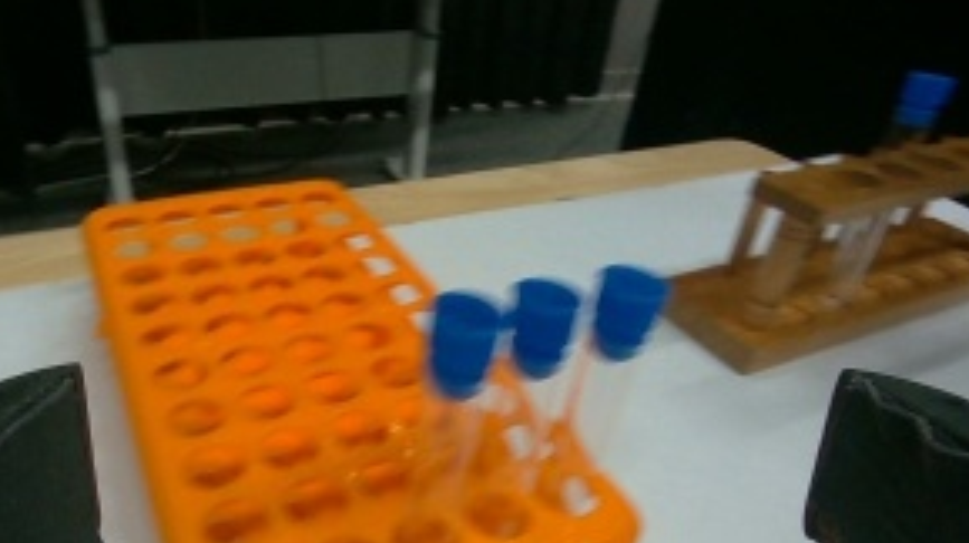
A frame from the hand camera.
The object referred to as the blue cap @ (464, 313) is roughly 2.2 cm long.
A gripper closing on the blue cap @ (464, 313) needs an opening of about 1.3 cm.
